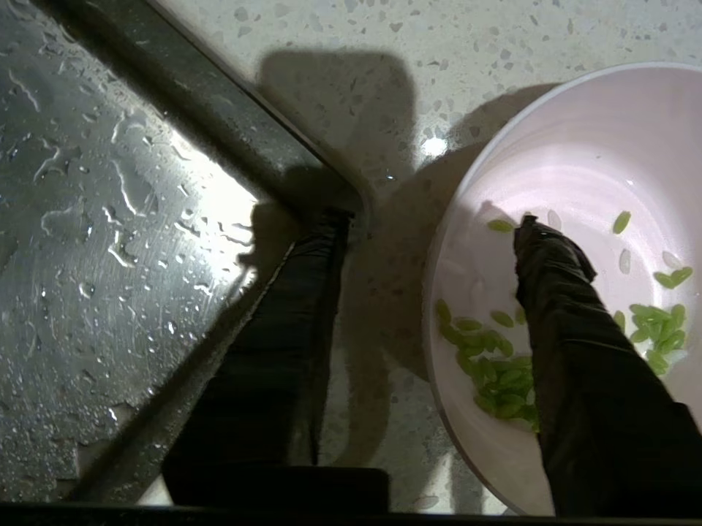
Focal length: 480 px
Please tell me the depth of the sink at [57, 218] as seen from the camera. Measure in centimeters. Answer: 35.5
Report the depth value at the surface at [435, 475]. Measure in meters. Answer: 0.169
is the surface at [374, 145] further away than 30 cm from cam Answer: No
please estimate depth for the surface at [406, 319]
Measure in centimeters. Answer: 16.4
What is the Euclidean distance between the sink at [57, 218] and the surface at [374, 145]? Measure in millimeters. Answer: 293
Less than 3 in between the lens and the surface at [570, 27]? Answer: No
